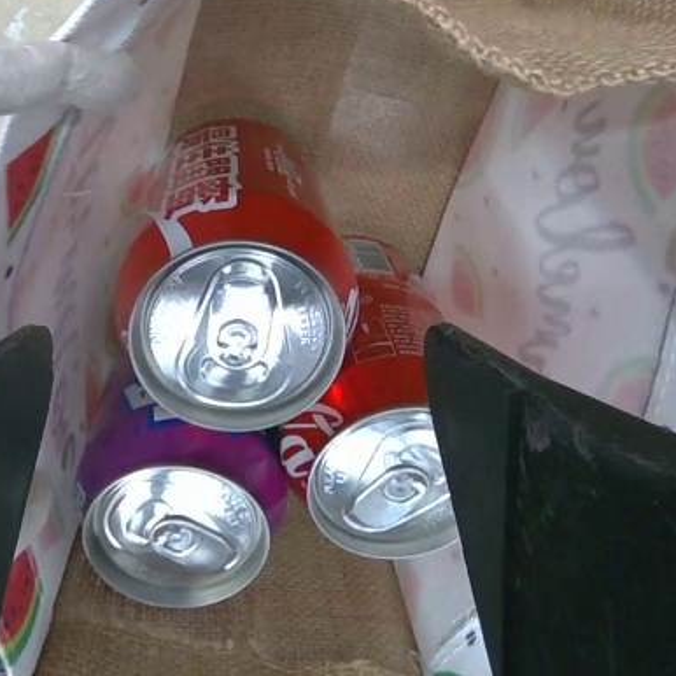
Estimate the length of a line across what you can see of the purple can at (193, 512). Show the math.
Real size: about 6.1 cm
Edge pixels: (83, 457), (269, 550)
Apparent size = sqrt((269 - 83)^2 + (550 - 457)^2) = 208 px
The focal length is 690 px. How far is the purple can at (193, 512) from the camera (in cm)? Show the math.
Distance = focal length * real size / apparent size = 690 * 6.1 / 208 = 20.2 cm
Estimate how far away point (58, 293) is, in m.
0.198
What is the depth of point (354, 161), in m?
0.271
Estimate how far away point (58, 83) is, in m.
0.110
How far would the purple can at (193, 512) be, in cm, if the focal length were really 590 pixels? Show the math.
Distance = focal length * real size / apparent size = 590 * 6.1 / 208 = 17.3 cm
